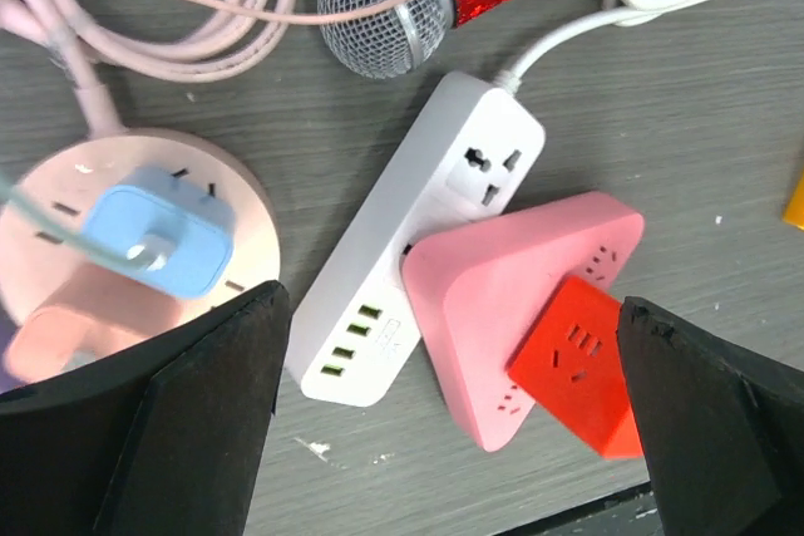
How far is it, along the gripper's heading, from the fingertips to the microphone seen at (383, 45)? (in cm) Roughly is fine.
11cm
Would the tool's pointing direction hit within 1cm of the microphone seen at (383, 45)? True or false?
false
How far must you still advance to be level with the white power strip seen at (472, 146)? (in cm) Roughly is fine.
10cm
